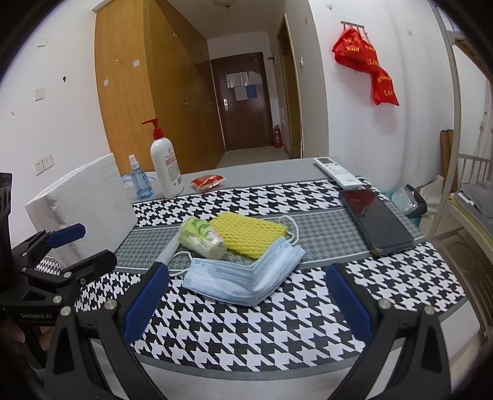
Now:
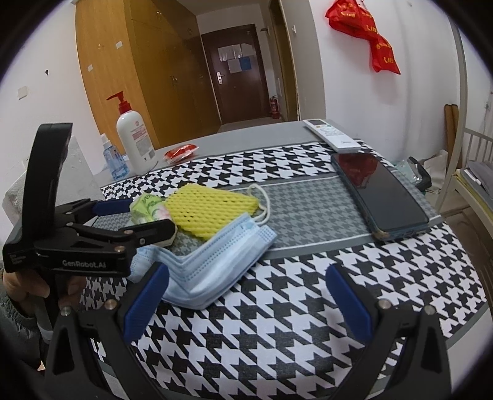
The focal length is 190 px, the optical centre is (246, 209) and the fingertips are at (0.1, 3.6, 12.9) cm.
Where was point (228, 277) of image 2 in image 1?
[276, 281]
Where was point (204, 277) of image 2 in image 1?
[261, 279]
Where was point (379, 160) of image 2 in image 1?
[376, 194]
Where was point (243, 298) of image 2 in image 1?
[285, 296]
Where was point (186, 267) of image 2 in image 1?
[254, 271]
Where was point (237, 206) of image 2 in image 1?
[272, 231]
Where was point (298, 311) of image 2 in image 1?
[324, 302]
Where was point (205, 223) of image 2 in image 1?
[249, 243]
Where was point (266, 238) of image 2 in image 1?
[298, 254]
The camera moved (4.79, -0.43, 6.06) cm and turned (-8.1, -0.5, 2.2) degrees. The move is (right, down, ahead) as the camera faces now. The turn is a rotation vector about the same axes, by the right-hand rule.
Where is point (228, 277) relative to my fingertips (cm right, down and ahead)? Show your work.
Match in image 1: (276, 281)
Lens distortion: small
Without the rotation = (276, 281) rotated by (8.1, 0.5, -2.2) degrees = (279, 251)
Disparity in x = 279 - 228 = 51 px
Pixels from centre = 279 - 246 = 33 px
Depth = (focal length * move right - pixels from centre * move ahead) / disparity = (190 * 4.79 - 33 * 6.06) / 51 = (910.1 - 199.98) / 51 = 710.12 / 51 = 13.9 cm
Right of the camera ≈ -1.4 cm
Down from the camera ≈ 5.3 cm
From the fingertips = (right, down, depth) - fingertips = (-1.4, 5.3, 13.9) - (0.1, 3.6, 12.9) = (-1.5, 1.7, 1.0) cm
If I closed now, would that point be between the fingertips? no
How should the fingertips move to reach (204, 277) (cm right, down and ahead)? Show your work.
Match in image 1: (261, 279)
Lens distortion: too large to triangulate
Depth by eye ≈ 12.3 cm
Right of the camera ≈ -3.0 cm
Down from the camera ≈ 4.7 cm
From the fingertips = (right, down, depth) - fingertips = (-3.0, 4.7, 12.3) - (0.1, 3.6, 12.9) = (-3.1, 1.1, -0.6) cm
If I closed now, would that point be between the fingertips? maybe
